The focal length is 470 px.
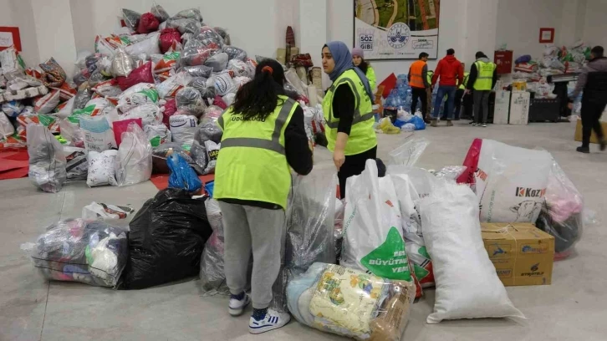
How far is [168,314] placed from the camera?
2.24m

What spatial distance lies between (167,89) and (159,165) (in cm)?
172

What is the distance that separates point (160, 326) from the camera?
215 cm

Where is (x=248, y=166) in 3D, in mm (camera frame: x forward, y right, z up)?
(1901, -222, 15)

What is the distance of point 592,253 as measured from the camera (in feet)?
9.29

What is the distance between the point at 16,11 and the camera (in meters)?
6.96

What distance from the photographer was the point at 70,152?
4.88 meters

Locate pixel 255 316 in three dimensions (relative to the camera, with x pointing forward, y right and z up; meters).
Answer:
(2.10, -0.22, -0.66)

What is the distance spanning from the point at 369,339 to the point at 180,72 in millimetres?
5436

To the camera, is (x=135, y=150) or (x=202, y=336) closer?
(x=202, y=336)

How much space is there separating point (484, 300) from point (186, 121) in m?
4.07

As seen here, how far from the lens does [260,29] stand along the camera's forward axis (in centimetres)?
878

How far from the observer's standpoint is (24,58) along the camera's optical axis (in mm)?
7125

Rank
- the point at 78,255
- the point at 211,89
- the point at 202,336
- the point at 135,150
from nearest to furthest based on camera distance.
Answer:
the point at 202,336 < the point at 78,255 < the point at 135,150 < the point at 211,89

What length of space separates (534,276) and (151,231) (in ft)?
6.69

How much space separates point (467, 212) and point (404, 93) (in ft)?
24.5

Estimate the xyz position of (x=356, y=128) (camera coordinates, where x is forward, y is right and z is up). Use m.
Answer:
(2.67, 0.30, 0.24)

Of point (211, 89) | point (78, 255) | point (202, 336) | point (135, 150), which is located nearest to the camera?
point (202, 336)

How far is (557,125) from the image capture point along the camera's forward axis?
8.09m

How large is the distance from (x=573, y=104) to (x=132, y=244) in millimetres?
8847

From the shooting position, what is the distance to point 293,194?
2.36m

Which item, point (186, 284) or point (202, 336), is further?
point (186, 284)

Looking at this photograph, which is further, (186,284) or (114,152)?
(114,152)
